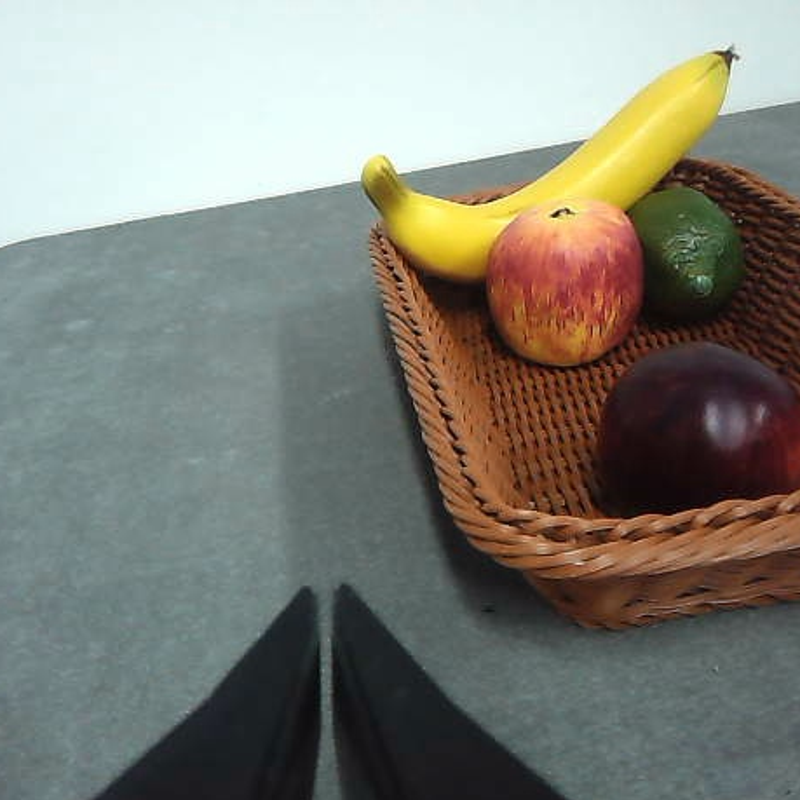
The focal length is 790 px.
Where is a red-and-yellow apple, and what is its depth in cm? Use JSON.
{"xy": [567, 281], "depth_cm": 33.9}
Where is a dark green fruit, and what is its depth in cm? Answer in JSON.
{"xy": [689, 250], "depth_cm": 36.0}
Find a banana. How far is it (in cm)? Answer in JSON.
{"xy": [576, 166], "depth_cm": 40.6}
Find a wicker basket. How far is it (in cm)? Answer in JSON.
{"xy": [576, 555], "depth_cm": 20.6}
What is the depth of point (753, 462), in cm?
23.9
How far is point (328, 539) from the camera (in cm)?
31.7
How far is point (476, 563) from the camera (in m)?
0.292
